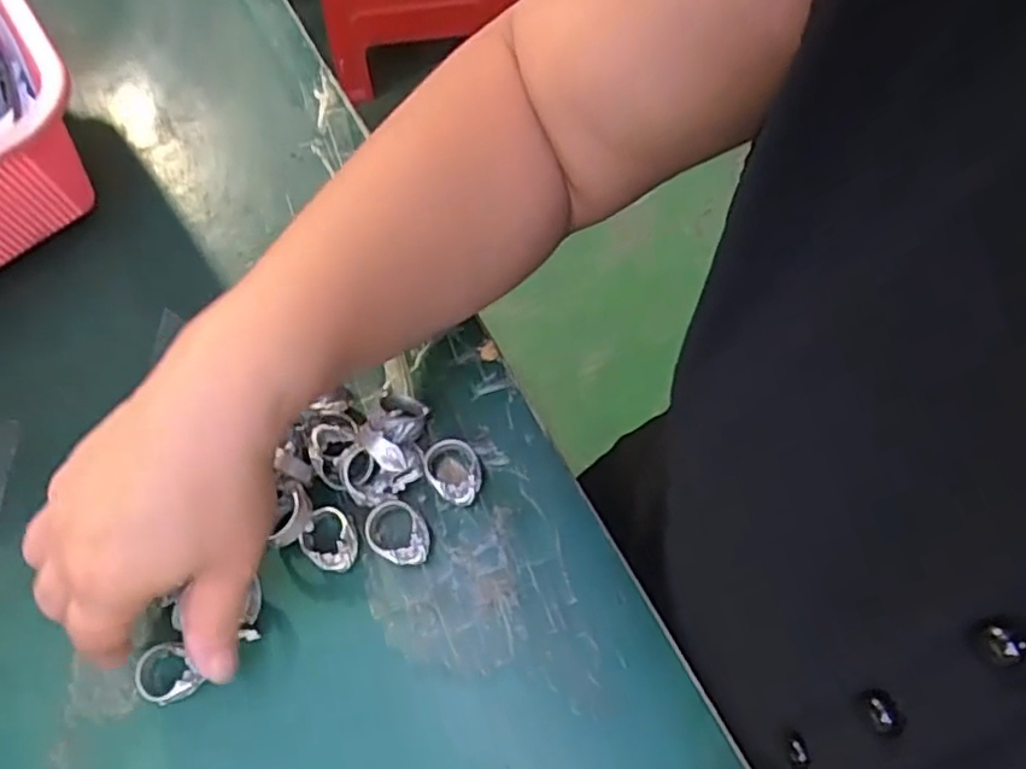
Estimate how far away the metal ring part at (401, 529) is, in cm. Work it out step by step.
Edges: (397, 498), (397, 566)
Physical span ~ 3.0 cm
Span in the image = 566 - 498 = 68 px
Focal length ~ 750 px
Depth = focal length * physical span / span in the image = 750 * 3.0 / 68 = 33.1 cm
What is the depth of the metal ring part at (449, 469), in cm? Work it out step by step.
Edges: (456, 439), (456, 508)
Physical span ~ 3.1 cm
Span in the image = 508 - 439 = 69 px
Depth = focal length * physical span / span in the image = 750 * 3.1 / 69 = 33.7 cm
